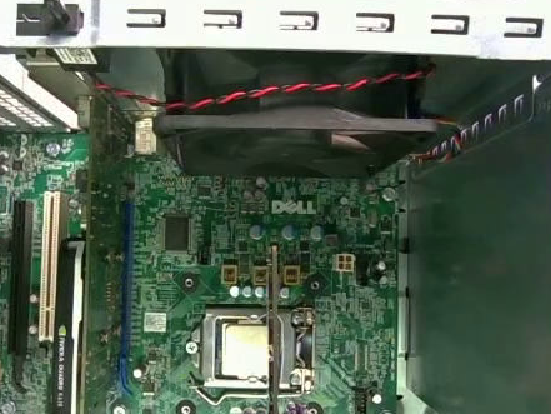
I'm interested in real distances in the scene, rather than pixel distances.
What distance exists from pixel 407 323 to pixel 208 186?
147mm

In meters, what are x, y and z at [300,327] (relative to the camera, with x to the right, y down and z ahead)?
(0.015, 0.071, 0.290)

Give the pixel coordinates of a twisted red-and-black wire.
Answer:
[284,89]

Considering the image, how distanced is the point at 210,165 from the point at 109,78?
0.227 ft

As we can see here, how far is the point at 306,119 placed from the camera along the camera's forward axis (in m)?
0.159

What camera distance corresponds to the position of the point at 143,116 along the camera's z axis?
27.1 centimetres

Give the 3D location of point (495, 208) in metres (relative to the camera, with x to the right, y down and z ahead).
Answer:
(0.088, 0.001, 0.205)

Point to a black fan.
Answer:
(284,135)

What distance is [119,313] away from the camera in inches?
10.57

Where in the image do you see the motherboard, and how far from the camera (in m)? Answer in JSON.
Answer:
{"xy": [210, 222], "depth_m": 0.297}

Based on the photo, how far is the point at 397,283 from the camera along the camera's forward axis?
0.300 meters

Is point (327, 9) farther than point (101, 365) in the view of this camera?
No

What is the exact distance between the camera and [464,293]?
0.229 metres

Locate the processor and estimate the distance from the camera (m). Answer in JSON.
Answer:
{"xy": [236, 350], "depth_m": 0.284}

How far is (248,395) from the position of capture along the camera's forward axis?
0.283 metres

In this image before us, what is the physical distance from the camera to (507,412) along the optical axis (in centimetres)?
18.5

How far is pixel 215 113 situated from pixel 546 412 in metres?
0.145

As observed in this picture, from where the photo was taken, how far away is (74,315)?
21.7 cm

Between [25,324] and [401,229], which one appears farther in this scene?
[401,229]

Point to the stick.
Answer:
[274, 310]

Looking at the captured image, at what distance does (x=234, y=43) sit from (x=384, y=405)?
0.234m
